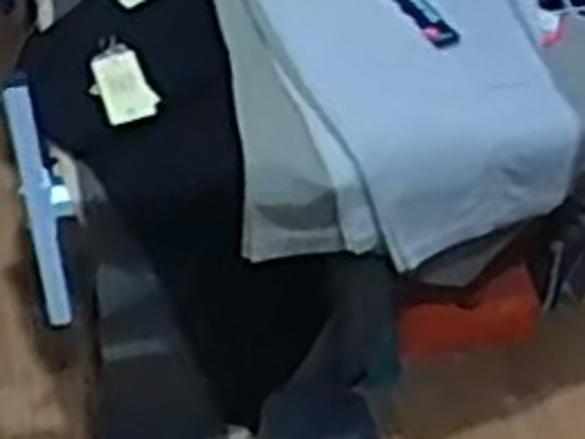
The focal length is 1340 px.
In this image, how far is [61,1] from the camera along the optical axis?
1.74m

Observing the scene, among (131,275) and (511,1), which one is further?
(511,1)

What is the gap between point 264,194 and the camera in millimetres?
1526

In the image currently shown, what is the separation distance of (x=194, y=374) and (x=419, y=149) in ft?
1.39

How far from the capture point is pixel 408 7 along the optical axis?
166.5 cm

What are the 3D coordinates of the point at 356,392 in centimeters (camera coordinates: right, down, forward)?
(8.9, 24.0, 185.9)

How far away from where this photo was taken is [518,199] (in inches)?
64.13

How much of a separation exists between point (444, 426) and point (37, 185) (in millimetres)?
712

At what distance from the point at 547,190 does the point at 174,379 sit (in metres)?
0.53

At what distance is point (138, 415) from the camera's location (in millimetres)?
1851

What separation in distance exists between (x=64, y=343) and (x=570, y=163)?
80.9 centimetres

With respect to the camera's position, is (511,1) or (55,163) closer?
(55,163)

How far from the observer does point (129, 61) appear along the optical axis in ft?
5.27

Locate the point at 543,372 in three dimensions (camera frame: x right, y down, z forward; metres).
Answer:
(0.361, 0.220, 1.935)

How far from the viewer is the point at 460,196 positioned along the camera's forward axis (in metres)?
1.59

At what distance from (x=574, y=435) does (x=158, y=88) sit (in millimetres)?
774

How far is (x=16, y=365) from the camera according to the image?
2011 mm

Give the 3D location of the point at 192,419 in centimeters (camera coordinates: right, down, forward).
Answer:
(-13.4, 26.9, 180.1)

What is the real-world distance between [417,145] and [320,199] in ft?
0.44

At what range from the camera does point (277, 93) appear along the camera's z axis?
1.57 meters
